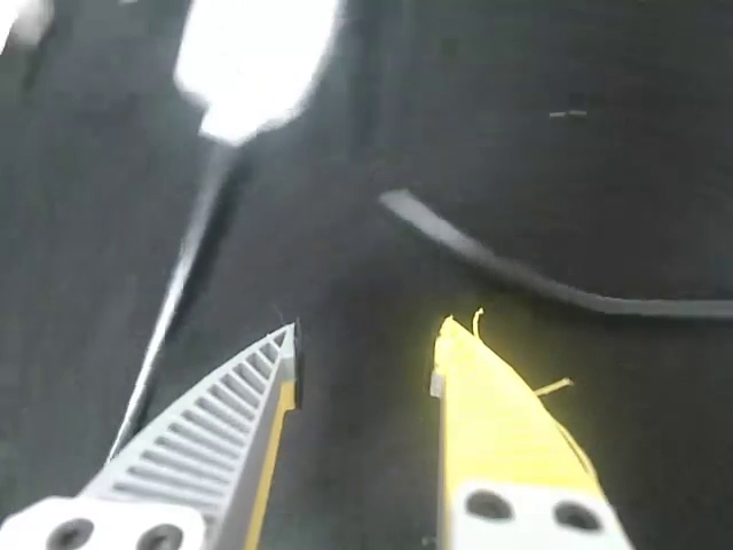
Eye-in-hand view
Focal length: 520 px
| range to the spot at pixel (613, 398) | 15.3 cm. |
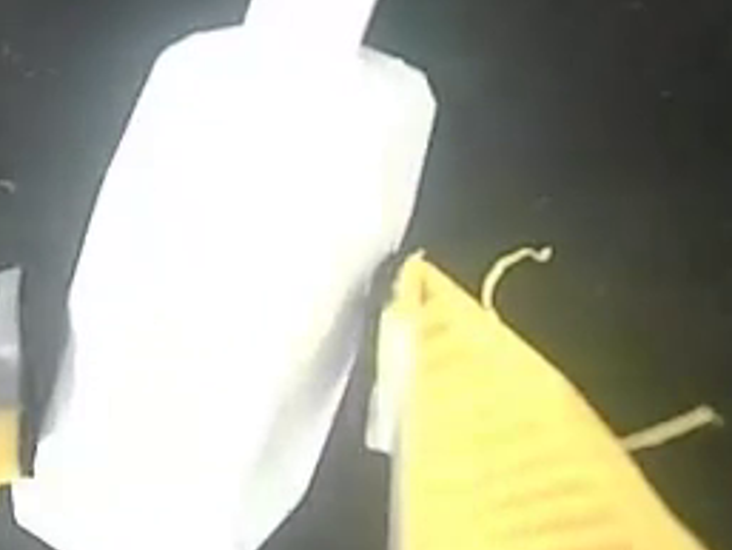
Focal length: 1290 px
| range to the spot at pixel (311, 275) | 11.4 cm. |
